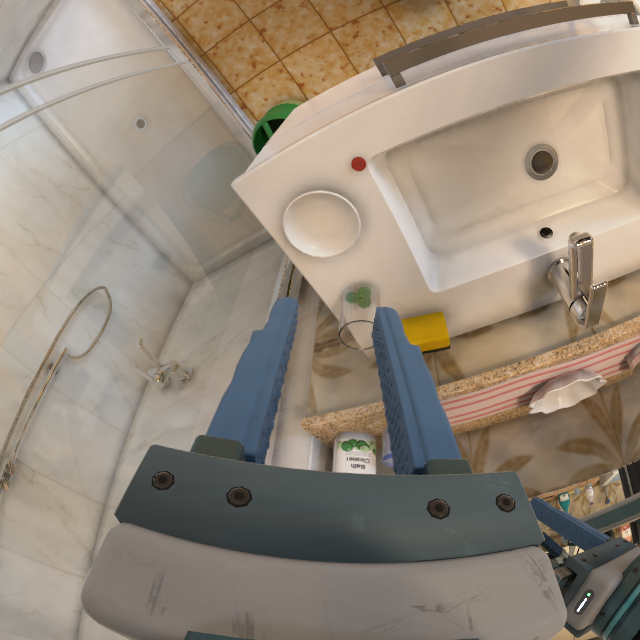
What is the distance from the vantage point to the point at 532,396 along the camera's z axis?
1.667 ft

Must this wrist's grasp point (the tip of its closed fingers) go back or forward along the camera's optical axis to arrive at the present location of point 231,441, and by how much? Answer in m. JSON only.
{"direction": "back", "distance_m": 0.094}

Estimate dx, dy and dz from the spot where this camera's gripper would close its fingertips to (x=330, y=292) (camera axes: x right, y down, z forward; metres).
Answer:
(0.009, -0.043, 0.368)

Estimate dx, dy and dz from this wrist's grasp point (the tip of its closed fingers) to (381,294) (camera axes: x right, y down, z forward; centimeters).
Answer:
(9.2, -4.0, 36.3)

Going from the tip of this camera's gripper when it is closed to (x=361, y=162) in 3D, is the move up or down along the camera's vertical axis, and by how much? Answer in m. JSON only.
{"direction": "up", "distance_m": 0.191}

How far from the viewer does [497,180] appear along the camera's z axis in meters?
0.446

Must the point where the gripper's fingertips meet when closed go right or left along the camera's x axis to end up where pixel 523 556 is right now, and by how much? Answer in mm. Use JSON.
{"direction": "right", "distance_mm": 28}

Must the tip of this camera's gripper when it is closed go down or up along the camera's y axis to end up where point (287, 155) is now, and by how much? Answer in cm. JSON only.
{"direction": "up", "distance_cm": 20.2}

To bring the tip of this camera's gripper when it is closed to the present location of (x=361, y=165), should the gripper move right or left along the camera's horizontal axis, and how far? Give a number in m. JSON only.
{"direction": "right", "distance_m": 0.043}

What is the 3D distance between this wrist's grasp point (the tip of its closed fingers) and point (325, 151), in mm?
284

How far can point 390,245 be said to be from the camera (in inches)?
18.13

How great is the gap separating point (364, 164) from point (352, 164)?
15 mm

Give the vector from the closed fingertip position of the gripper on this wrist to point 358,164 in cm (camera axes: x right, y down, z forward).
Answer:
(3.9, -18.9, 20.5)

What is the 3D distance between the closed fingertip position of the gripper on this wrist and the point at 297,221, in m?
0.302

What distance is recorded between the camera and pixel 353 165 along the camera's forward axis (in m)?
0.374

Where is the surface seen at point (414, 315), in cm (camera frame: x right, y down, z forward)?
(16.5, -0.8, 56.0)

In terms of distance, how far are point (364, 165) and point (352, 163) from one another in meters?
0.015

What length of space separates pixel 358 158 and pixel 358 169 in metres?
0.015

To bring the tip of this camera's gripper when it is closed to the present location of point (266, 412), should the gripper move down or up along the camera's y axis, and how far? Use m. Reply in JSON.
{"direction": "down", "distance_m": 0.027}

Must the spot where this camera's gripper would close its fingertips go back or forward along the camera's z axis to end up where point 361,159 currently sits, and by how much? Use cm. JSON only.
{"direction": "forward", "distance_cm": 19.9}
